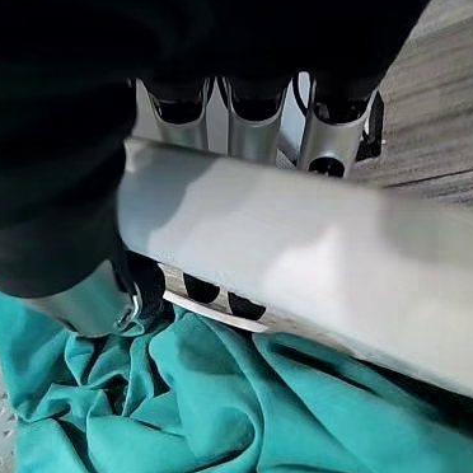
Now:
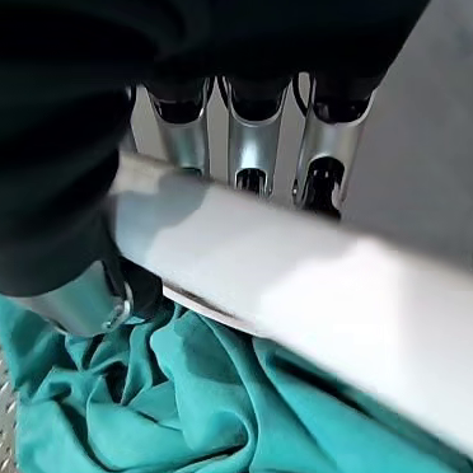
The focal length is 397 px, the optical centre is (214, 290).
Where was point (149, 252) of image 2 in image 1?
moved
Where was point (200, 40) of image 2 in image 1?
on the gripper
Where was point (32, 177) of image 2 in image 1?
on the gripper
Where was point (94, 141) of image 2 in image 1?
on the gripper
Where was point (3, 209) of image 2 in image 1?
on the gripper
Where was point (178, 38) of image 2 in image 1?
on the gripper
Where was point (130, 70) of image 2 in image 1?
on the gripper
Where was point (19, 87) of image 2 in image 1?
on the gripper
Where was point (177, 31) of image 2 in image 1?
on the gripper
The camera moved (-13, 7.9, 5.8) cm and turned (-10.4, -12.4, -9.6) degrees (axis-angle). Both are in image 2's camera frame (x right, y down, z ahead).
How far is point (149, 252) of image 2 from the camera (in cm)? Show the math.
In image 1: it moved, so can't triangulate
Depth by eye ≈ 10.4 cm
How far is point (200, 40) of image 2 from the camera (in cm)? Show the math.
In image 1: it moves with the camera, so can't triangulate
Depth by eye ≈ 6.7 cm
